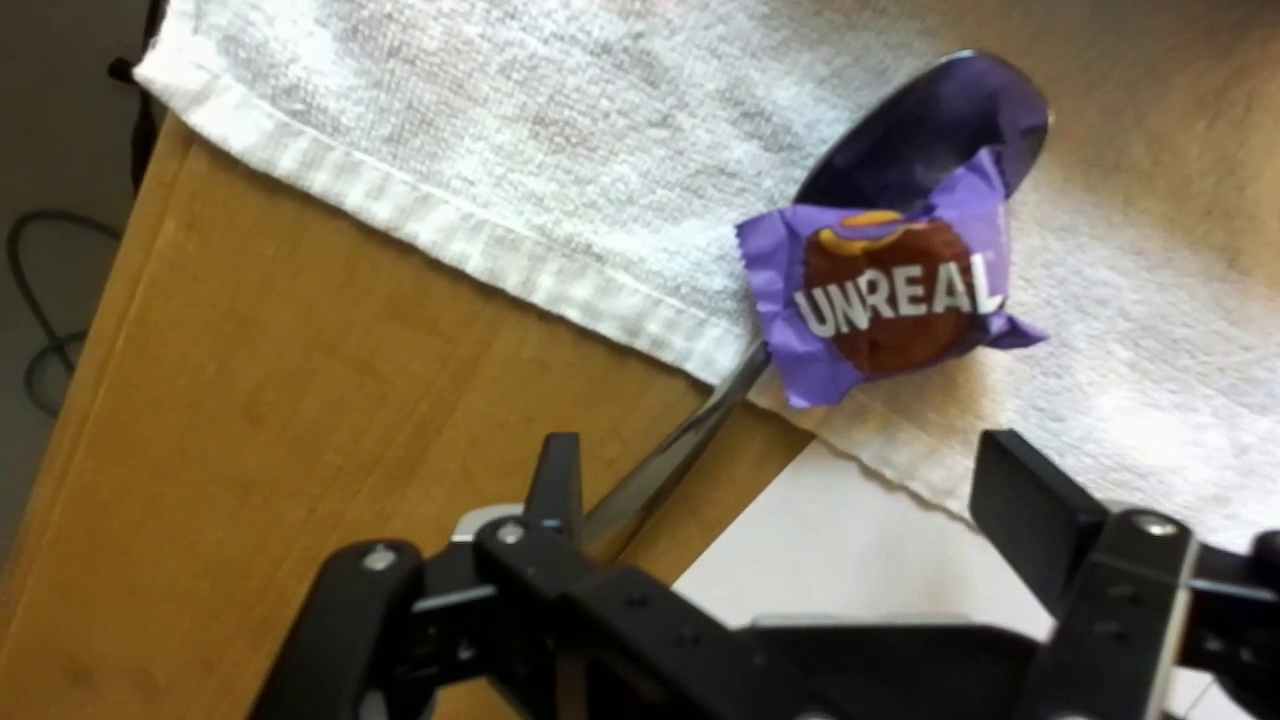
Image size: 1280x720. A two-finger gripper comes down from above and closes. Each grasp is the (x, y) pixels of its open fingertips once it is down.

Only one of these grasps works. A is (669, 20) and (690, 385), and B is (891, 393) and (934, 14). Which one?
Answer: B

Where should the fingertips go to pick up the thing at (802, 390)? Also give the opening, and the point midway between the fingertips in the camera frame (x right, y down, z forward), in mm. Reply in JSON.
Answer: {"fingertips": [[702, 301], [1097, 142]], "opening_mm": 90, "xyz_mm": [54, -31, 163]}

